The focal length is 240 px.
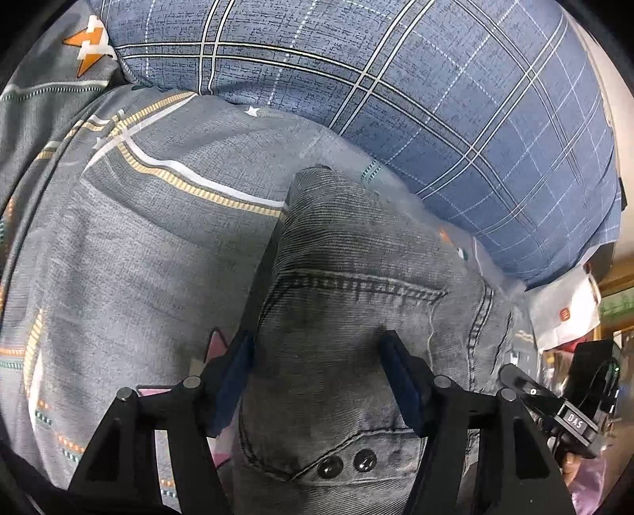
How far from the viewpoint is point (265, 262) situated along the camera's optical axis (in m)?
0.16

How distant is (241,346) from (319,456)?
63 millimetres

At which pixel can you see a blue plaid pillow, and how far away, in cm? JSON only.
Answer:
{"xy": [436, 99], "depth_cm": 18.6}

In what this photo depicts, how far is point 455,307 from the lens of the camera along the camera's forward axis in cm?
13.6

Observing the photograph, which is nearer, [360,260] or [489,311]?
[360,260]

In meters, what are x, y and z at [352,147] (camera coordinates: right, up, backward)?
(0.038, 0.127, -0.233)

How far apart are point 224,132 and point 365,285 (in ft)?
0.57

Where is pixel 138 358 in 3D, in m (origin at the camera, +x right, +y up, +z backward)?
(-0.100, -0.051, -0.103)

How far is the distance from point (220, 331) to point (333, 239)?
0.08 meters

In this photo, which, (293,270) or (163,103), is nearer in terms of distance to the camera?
(293,270)

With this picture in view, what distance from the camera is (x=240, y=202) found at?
6.39 inches

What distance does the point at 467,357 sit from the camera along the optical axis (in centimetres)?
13.3

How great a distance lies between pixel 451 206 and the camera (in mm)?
315

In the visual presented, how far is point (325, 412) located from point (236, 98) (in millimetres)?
277

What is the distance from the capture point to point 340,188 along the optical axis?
0.13 metres

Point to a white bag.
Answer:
[563,313]

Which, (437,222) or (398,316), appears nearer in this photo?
(398,316)

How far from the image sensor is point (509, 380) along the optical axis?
0.14 meters

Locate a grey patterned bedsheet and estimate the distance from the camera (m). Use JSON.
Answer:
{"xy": [139, 238], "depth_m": 0.119}

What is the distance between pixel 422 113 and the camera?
202 mm
